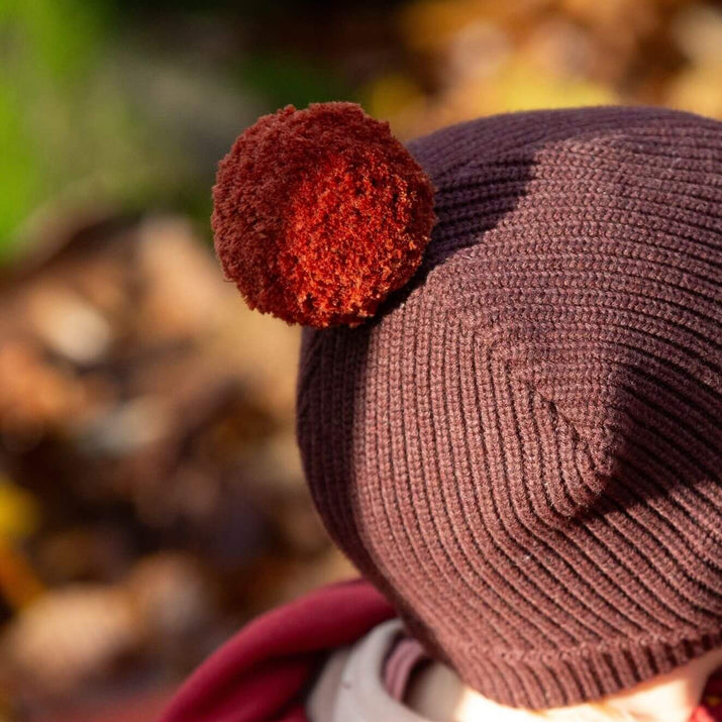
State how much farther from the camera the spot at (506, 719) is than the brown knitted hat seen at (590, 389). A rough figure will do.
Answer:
8 centimetres
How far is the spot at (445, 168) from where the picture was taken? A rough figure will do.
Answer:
52 centimetres
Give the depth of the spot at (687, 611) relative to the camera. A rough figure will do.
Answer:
53 centimetres
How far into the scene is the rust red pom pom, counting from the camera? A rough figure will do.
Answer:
49 centimetres
